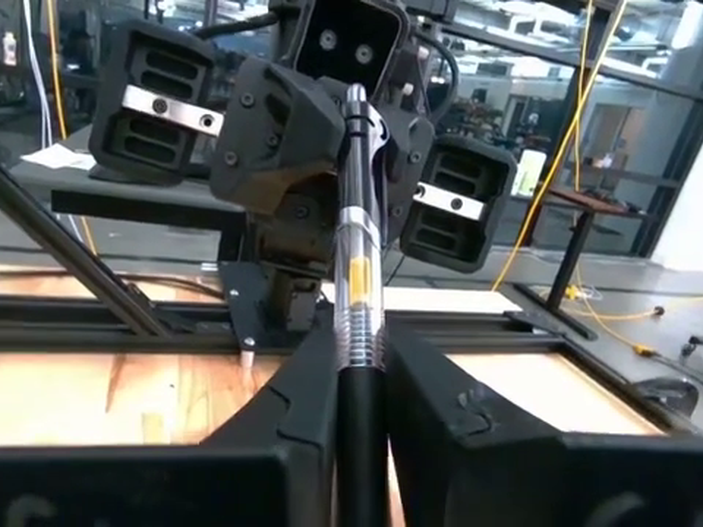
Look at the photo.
d_depth(pixel x=667, y=211, pixel x=585, y=43) ... 1.18 m.
d_depth(pixel x=441, y=237, pixel x=157, y=169) ... 0.04 m.
est. distance pixel x=585, y=43 to pixel x=157, y=169 ... 4.31 m.
pixel x=325, y=359 distance from viewpoint ... 0.09 m.
pixel x=526, y=110 camera distance ... 3.94 m.
pixel x=325, y=359 to pixel x=667, y=211 dist ... 5.76 m.
pixel x=630, y=27 depth (from camera) ... 4.11 m.
